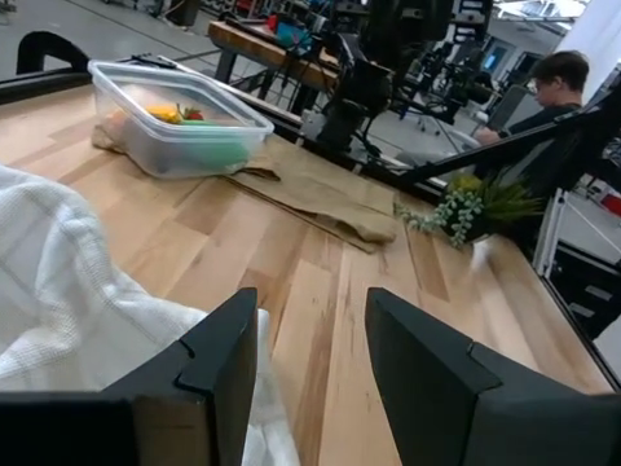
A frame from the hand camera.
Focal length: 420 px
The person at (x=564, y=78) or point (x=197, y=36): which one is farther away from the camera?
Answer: point (x=197, y=36)
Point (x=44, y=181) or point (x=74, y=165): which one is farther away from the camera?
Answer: point (x=74, y=165)
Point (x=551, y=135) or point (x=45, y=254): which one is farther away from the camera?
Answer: point (x=551, y=135)
